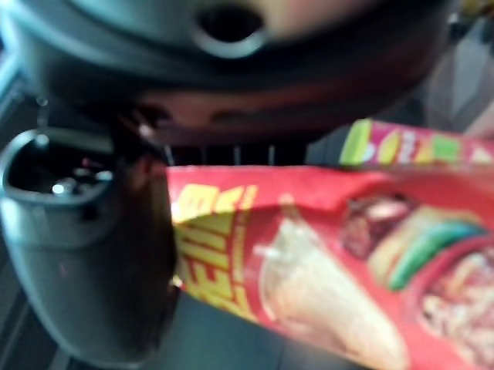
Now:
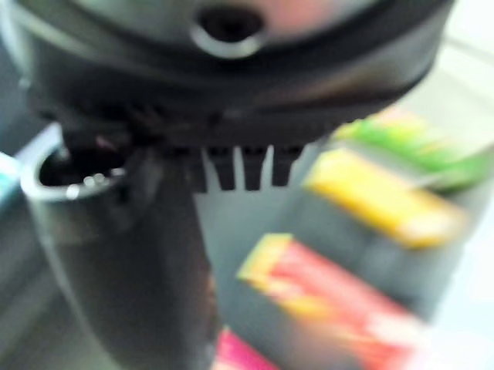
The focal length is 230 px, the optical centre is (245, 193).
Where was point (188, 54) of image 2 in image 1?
on the gripper
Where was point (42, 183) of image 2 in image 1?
on the gripper
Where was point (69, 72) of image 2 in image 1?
on the gripper
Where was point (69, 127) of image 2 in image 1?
on the gripper
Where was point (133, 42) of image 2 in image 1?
on the gripper
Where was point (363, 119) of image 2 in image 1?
on the gripper
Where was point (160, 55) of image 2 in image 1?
on the gripper
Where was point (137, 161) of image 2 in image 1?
on the gripper
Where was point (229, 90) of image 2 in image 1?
on the gripper
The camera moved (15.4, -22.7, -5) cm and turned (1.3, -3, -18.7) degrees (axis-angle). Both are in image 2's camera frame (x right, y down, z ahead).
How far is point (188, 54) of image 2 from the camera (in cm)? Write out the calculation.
Same point in image 1: it moves with the camera, so can't triangulate
Depth ~ 4.6 cm
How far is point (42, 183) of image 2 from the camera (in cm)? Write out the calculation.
Same point in image 1: it moves with the camera, so can't triangulate
Depth ~ 6.8 cm
